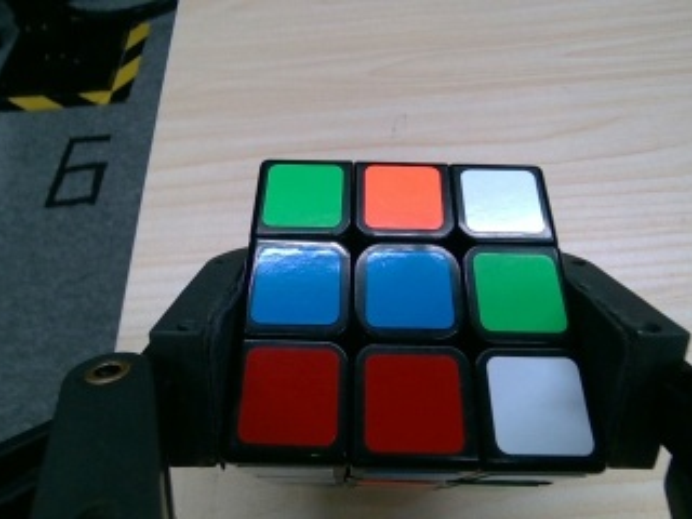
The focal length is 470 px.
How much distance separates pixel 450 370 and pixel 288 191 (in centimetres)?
4.5

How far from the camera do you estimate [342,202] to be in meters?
0.089

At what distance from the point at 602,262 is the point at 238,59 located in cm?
19.6

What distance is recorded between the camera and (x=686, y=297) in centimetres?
16.2

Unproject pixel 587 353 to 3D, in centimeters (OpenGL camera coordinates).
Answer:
(3.9, -1.5, -7.5)

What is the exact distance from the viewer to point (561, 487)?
134 millimetres

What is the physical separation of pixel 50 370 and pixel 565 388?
97.6 cm

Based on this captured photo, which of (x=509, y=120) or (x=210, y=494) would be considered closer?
(x=210, y=494)

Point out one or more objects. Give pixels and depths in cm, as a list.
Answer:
- cube (407, 310): 7.9 cm

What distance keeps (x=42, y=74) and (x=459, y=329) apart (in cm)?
151.8

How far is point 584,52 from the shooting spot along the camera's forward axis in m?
0.236

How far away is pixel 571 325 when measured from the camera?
0.078 m

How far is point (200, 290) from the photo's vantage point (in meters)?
0.079

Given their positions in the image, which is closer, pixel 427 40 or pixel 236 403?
pixel 236 403

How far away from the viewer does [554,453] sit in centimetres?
6.7

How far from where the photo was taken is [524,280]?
8.2 centimetres

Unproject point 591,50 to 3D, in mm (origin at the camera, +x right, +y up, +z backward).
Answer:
(126, 107, -236)

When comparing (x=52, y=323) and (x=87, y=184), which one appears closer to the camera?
(x=52, y=323)
